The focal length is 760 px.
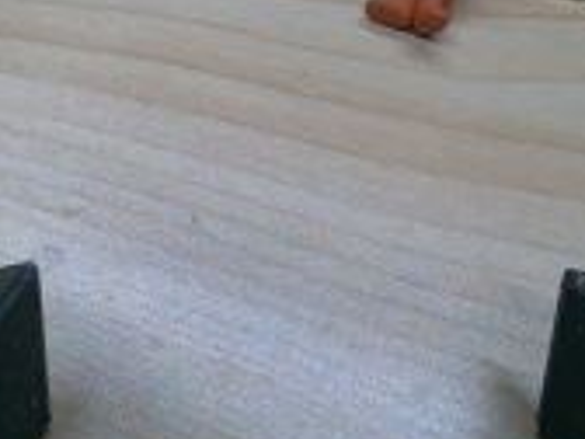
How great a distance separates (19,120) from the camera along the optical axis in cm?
12.9

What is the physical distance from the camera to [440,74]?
142 mm

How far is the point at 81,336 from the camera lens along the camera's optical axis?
10.8cm

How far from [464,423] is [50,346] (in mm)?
60

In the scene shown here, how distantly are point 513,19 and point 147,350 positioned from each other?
9.4cm

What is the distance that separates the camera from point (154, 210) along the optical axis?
0.121m

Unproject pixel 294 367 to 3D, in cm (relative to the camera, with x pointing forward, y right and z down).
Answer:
(10.8, 0.0, 2.1)

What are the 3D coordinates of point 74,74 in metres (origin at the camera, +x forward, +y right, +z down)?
(0.136, -0.039, -0.026)

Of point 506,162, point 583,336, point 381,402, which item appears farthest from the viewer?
point 506,162

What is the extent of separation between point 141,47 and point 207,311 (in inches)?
2.19

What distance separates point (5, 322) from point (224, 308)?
41mm

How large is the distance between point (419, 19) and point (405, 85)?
0.012 meters

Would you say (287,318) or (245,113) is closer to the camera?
(287,318)

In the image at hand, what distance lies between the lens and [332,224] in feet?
0.400

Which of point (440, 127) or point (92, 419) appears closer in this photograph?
point (92, 419)

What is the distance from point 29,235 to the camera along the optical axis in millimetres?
117

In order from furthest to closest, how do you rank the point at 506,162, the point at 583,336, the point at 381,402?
the point at 506,162 > the point at 381,402 > the point at 583,336

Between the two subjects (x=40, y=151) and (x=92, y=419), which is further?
(x=40, y=151)

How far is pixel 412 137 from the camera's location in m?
0.133

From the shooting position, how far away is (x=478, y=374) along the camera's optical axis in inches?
4.31

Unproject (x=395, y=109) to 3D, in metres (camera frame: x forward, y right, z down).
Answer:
(0.136, 0.018, -0.019)

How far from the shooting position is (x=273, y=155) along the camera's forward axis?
129mm

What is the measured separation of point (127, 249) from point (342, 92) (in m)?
0.048
